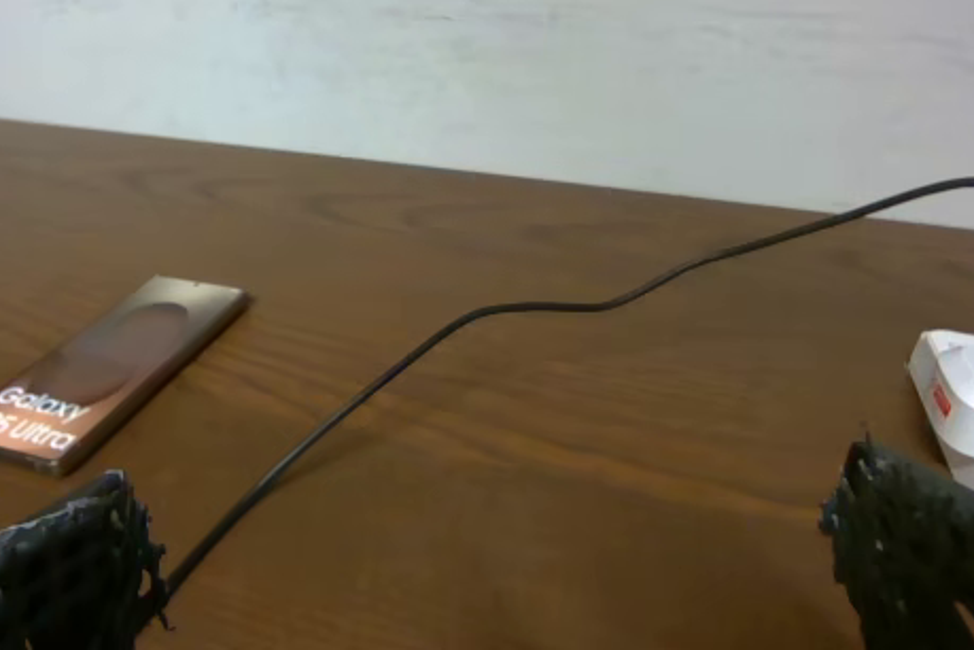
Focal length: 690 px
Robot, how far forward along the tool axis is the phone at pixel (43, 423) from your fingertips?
Something like 0.204 m.
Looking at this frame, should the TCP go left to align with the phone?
Yes
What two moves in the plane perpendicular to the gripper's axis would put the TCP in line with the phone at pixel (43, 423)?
Shift 0.214 m left and 0.143 m down.
